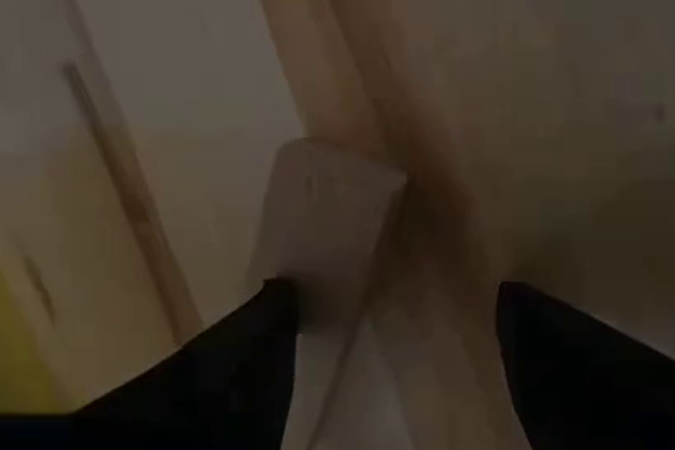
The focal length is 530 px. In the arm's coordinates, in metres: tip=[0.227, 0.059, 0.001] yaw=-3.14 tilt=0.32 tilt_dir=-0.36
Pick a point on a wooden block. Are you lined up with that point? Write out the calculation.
Wooden block: pixel (330, 198)
Spot straight below the gripper: (414, 294)
Offset right in the picture ≈ -0.016 m
Offset up in the picture ≈ 0.021 m
Picture right, in the arm's axes = (cos(yaw), sin(yaw)) = (cos(-3.14), sin(-3.14)) = (-1.000, -0.002)
Picture up, in the arm's axes = (-sin(yaw), cos(yaw)) = (0.002, -1.000)
Move = offset right × picture right + offset up × picture up = -0.016 × (-1.000, -0.002) + 0.021 × (0.002, -1.000) = (0.016, -0.021) m
New position = tip + move = (0.227, 0.059) + (0.016, -0.021) = (0.243, 0.038) m
Length of the move = √(0.016² + (-0.021)²) = 0.026 m
Lined up (within 0.02 m)? 0.026 ≥ 0.02, so no
